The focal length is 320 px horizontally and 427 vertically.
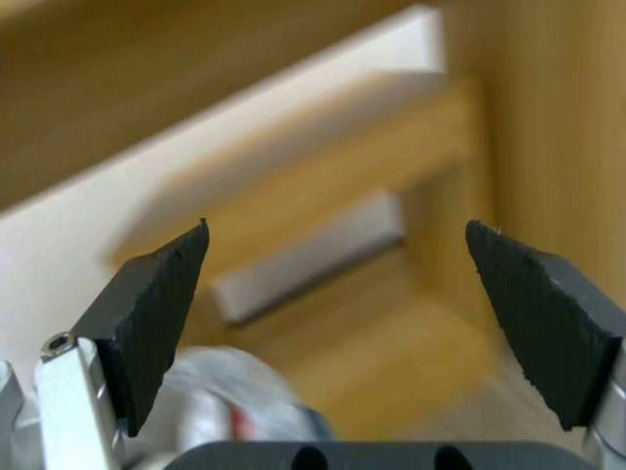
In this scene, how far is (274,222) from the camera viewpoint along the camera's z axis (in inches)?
18.52

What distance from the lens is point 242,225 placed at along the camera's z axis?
463 mm

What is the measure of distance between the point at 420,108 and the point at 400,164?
0.222 ft

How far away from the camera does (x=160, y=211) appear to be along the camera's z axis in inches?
20.92

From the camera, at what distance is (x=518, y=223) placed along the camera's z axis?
586 mm

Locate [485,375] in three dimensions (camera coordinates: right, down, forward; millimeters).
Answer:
(356, 219, 652)

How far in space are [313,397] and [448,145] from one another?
445 mm

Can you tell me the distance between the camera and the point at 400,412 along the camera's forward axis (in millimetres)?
646

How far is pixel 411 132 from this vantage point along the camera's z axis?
47.7cm

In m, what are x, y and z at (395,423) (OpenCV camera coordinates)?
(0.170, 0.294, 0.653)

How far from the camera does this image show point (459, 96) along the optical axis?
477mm

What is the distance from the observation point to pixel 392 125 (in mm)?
469

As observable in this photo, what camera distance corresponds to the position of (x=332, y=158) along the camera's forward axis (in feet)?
1.521

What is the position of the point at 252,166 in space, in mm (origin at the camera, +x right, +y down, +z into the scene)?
(-105, -87, 542)
